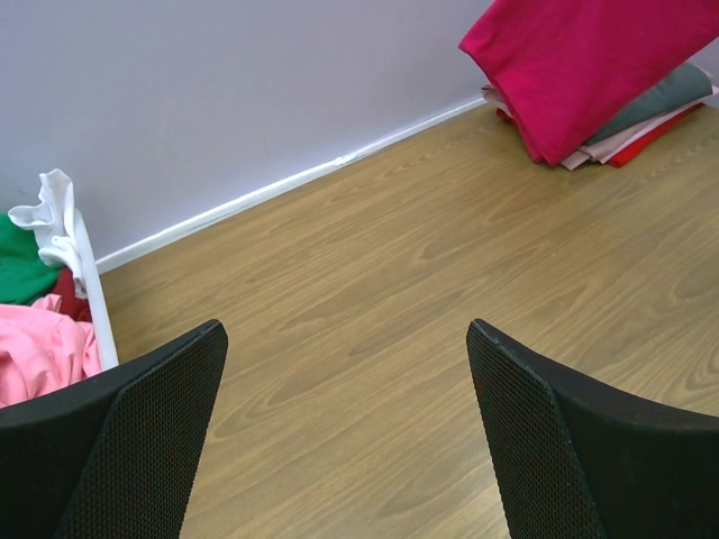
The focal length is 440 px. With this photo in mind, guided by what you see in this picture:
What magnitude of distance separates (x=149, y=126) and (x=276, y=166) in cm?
18.7

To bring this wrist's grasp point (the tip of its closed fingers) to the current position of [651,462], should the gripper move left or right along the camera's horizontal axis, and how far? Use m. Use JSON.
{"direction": "right", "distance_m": 0.043}

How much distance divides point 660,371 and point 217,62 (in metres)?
0.595

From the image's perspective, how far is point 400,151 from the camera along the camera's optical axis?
70.4cm

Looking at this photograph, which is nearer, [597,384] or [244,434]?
[597,384]

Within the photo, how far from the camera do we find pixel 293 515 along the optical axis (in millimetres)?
367

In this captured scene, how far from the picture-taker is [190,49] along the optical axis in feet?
1.698

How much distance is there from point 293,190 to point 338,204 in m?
0.084

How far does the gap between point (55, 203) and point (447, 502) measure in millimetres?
519

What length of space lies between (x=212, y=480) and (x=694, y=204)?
2.084ft

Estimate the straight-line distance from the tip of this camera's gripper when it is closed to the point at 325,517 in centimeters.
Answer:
28.2

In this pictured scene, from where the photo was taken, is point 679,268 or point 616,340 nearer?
point 616,340

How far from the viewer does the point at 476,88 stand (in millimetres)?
774

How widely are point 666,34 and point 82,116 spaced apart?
0.669 meters

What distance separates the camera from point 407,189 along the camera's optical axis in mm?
637

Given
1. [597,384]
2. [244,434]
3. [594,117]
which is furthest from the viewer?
[594,117]

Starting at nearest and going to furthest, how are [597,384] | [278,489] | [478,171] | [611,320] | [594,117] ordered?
1. [597,384]
2. [278,489]
3. [611,320]
4. [594,117]
5. [478,171]

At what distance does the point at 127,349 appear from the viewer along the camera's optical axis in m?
0.507

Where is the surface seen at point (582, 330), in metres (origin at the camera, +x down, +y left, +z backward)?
(0.057, -0.226, -0.449)

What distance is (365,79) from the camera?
65.6cm

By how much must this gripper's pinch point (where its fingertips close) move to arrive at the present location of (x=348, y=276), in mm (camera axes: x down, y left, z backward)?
(-16, 10, -389)

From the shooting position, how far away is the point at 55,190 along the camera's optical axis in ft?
1.636

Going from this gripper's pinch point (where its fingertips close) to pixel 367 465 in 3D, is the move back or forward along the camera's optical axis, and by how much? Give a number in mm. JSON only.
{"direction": "forward", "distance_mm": 237}

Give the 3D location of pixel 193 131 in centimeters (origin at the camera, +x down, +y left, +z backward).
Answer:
(-19.0, 22.4, -58.1)

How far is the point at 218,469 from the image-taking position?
40.0 centimetres

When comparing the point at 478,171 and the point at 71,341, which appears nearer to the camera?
the point at 71,341

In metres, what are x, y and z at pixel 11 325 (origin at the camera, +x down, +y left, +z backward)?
(0.044, 0.310, -0.384)
